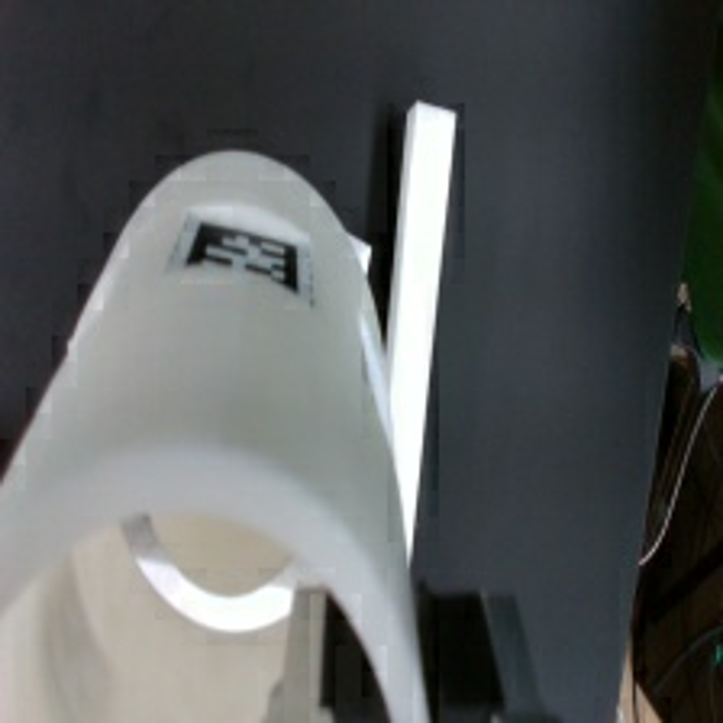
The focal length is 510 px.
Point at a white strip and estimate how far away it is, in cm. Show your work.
Location: (430, 130)
Edge pixels: (389, 326), (434, 330)
Span in pixels = sqrt((434 - 389)**2 + (330 - 326)**2) = 45 px
True span ~ 2.4 cm
Distance = focal length * true span / span in pixels = 510 * 2.4 / 45 = 27.2 cm
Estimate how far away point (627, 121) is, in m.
0.296
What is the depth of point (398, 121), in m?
0.285
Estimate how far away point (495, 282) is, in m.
0.298
